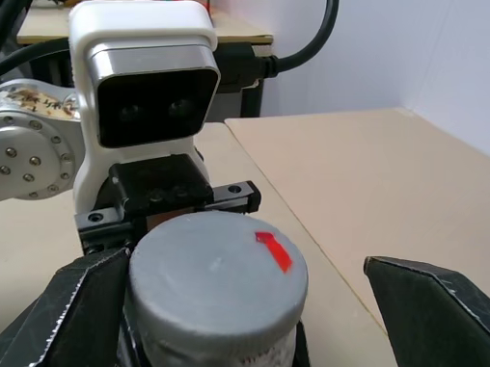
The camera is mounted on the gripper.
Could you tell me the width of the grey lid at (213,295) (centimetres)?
4.4cm
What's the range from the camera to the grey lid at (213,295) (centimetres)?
9.1cm
